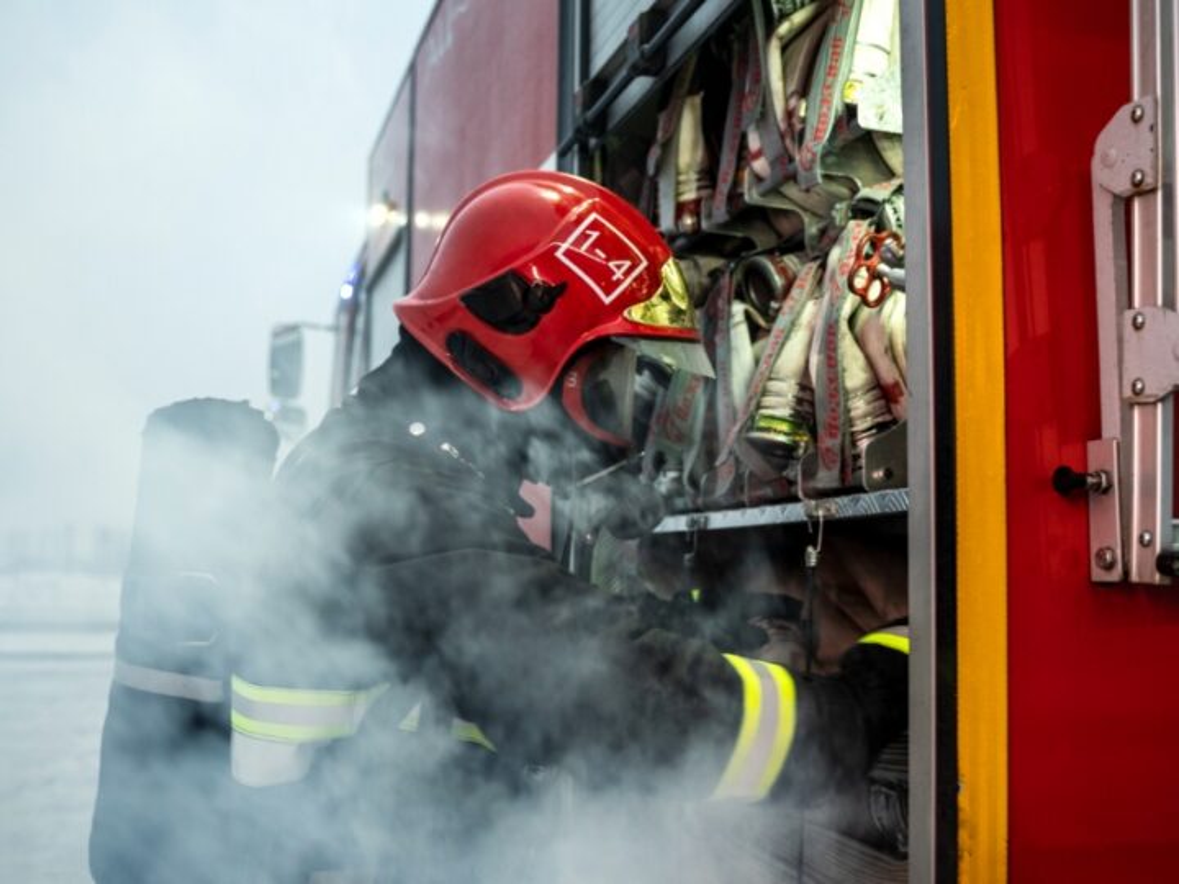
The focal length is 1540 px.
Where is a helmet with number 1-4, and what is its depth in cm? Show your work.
Location: (546, 288)
Edge pixels: (395, 305), (683, 282)
Size in pixels = √((683 - 395)² + (305 - 282)²) = 289 px
Actual size ≈ 32.8 cm
Depth = focal length · actual size / size in pixels = 1540 · 32.8 / 289 = 174.8 cm
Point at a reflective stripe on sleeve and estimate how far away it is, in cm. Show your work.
Location: (289, 727)
Edge pixels: (231, 748), (387, 688)
Size in pixels = √((387 - 231)² + (748 - 688)²) = 167 px
Actual size ≈ 16.7 cm
Depth = focal length · actual size / size in pixels = 1540 · 16.7 / 167 = 154.0 cm
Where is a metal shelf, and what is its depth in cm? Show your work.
Location: (793, 511)
Edge pixels: (655, 527), (907, 501)
Size in pixels = √((907 - 655)² + (527 - 501)²) = 253 px
Actual size ≈ 28.0 cm
Depth = focal length · actual size / size in pixels = 1540 · 28.0 / 253 = 170.4 cm
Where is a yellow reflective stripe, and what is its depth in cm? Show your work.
Location: (300, 694)
Edge pixels: (233, 690), (387, 686)
Size in pixels = √((387 - 233)² + (690 - 686)²) = 154 px
Actual size ≈ 15.4 cm
Depth = focal length · actual size / size in pixels = 1540 · 15.4 / 154 = 154.0 cm
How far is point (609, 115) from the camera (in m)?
2.324
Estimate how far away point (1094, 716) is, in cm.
123.5
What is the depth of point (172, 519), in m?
1.753
